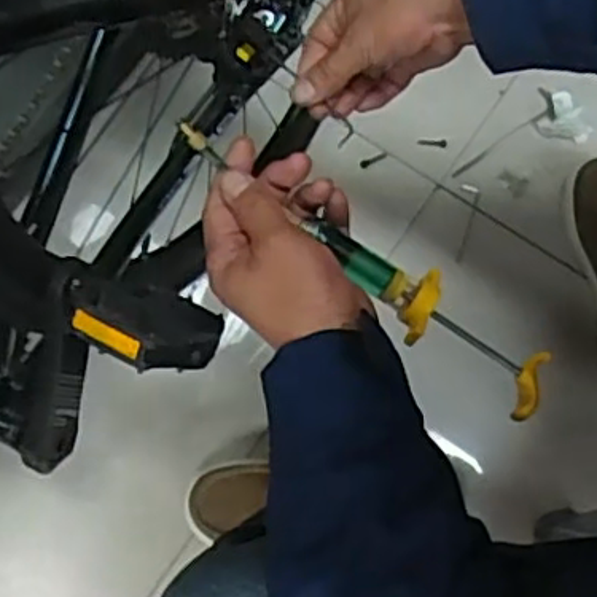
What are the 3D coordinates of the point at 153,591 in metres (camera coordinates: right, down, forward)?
(-0.151, 0.310, 0.976)

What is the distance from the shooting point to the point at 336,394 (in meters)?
0.47

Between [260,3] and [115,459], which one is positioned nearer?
[260,3]

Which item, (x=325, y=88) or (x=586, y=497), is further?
(x=586, y=497)

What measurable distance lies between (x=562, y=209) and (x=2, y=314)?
618 mm

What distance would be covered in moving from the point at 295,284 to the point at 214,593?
16.7cm

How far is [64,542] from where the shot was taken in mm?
979

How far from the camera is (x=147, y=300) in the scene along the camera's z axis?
0.62 metres

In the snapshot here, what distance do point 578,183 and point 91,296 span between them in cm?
58.1

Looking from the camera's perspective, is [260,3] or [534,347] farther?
[534,347]

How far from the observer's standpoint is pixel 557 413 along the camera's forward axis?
93.8 cm

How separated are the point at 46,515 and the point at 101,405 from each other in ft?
0.41

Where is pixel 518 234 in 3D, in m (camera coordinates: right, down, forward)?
(0.253, -0.073, 1.010)

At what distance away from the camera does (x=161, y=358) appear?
22.09 inches

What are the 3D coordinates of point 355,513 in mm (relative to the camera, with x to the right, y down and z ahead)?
(28, 104, 435)

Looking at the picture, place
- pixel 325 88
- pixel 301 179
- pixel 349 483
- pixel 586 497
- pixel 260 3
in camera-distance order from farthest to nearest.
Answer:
pixel 586 497
pixel 260 3
pixel 325 88
pixel 301 179
pixel 349 483

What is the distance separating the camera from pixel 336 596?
416 millimetres

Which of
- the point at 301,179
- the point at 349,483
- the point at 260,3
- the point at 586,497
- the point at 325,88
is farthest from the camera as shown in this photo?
the point at 586,497

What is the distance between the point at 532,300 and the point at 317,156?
0.29 metres

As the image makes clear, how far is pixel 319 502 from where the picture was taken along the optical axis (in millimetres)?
443

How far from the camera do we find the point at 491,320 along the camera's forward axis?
0.98 metres

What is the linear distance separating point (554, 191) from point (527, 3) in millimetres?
505

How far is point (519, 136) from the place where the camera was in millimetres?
1038
